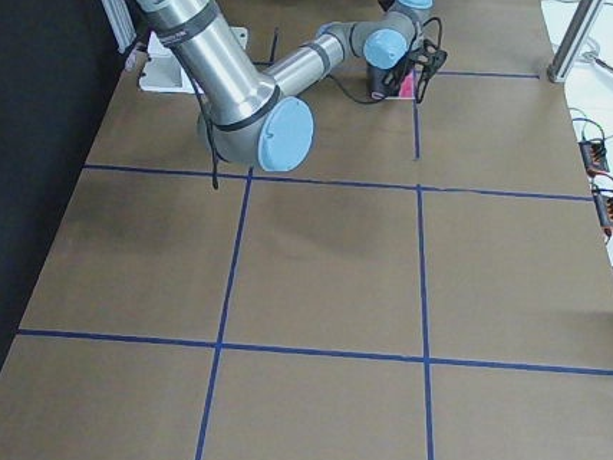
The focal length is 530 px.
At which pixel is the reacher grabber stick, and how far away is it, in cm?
(590, 49), 164.9 cm
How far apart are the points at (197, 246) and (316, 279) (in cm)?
27.0
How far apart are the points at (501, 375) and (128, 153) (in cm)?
96.7
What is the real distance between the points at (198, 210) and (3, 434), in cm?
54.7
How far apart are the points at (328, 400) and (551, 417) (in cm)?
40.0
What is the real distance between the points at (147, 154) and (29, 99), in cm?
27.5
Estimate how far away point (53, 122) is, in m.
1.285
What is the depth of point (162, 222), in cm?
118.3
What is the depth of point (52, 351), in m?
1.014
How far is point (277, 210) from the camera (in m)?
1.196
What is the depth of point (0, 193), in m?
1.097
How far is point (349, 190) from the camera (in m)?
1.229
